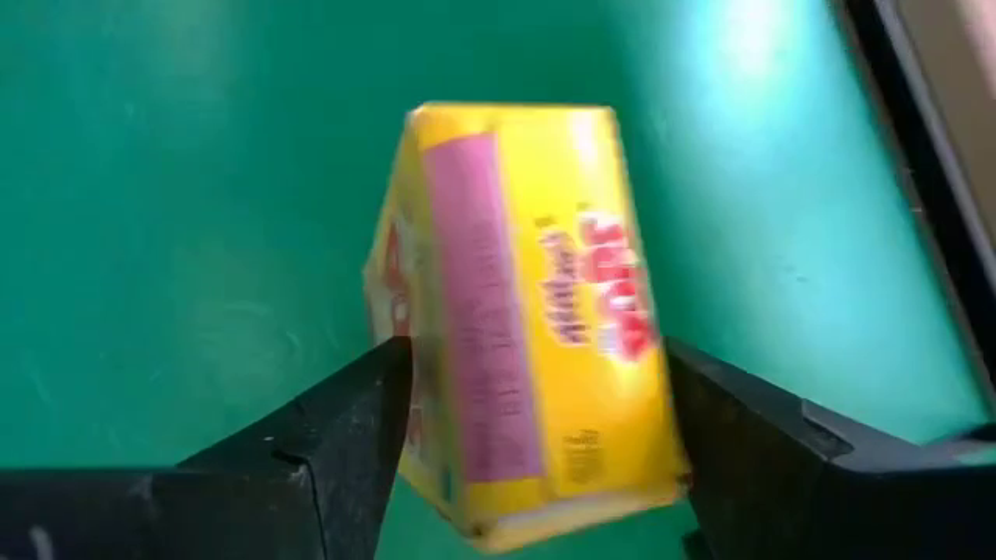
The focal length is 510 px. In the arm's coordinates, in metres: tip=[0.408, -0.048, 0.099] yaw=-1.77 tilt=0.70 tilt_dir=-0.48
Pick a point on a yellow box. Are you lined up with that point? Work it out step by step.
Yellow box: at (522, 311)
Spot straight below the gripper: (544, 362)
Offset right in the image ≈ -0.013 m
Offset up in the image ≈ 0.004 m
Image right, in the arm's axes = (cos(yaw), sin(yaw)) = (cos(-1.77), sin(-1.77)) = (-0.198, -0.980)
Image up, in the arm's axes = (-sin(yaw), cos(yaw)) = (0.980, -0.198)
Move = offset right × image right + offset up × image up = -0.013 × (-0.198, -0.980) + 0.004 × (0.980, -0.198) = (0.006, 0.012) m
Target = tip + move = (0.408, -0.048) + (0.006, 0.012) = (0.414, -0.036) m
Distance to move = √(0.006² + 0.012²) = 0.013 m
Lined up (within 0.02 m)? 0.013 < 0.02, so yes
